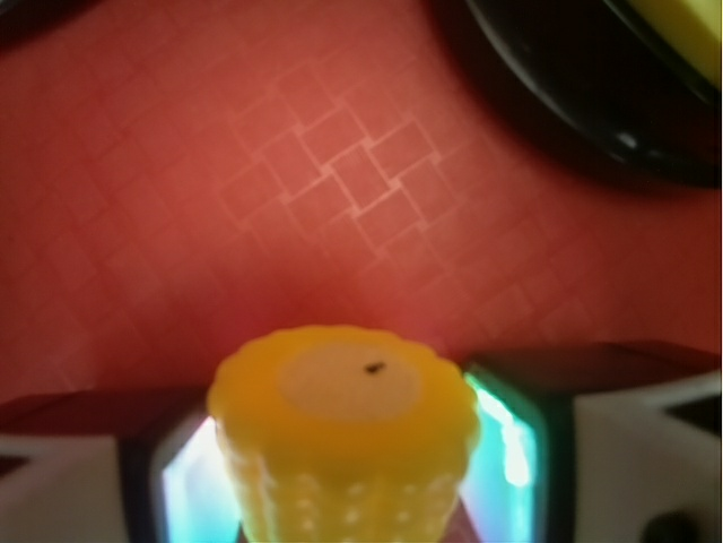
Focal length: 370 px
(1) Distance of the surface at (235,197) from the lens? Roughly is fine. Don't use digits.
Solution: six centimetres
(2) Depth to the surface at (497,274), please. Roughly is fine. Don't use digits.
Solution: six centimetres
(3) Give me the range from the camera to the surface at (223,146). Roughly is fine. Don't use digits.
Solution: six centimetres
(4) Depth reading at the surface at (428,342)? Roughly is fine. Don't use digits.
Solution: six centimetres
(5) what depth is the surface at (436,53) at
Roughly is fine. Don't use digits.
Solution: six centimetres
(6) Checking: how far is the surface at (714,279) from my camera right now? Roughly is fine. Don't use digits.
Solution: seven centimetres
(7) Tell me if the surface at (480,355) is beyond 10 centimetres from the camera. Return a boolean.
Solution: false
